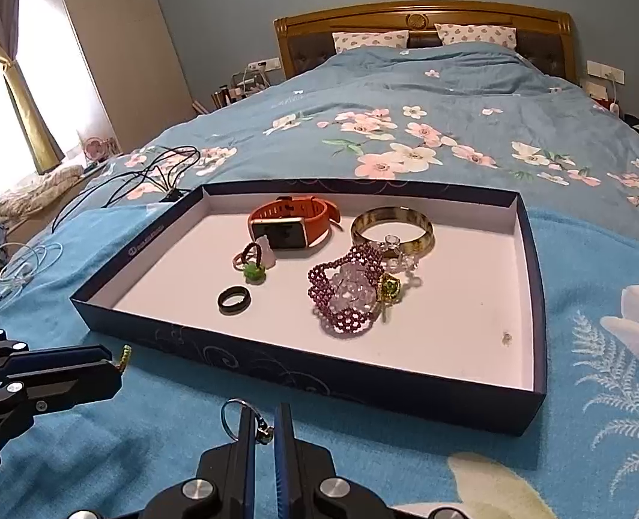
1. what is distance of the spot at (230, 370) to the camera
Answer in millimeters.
Estimated at 190 mm.
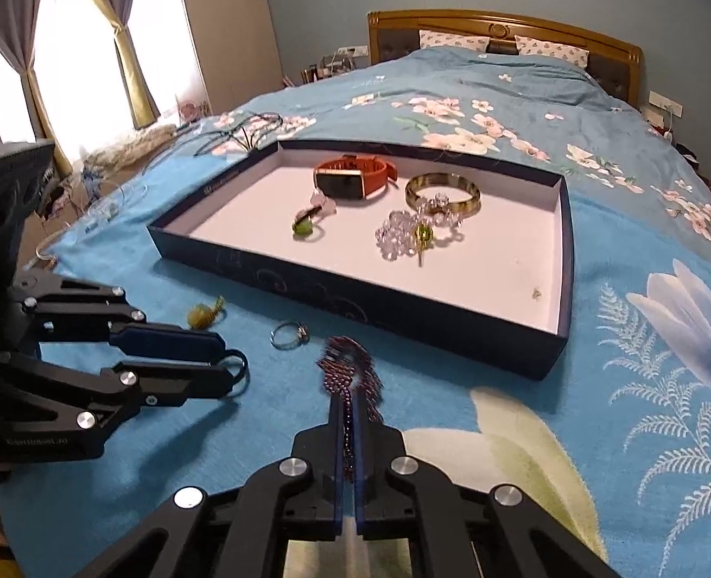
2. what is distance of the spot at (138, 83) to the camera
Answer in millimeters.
Estimated at 1702 mm.
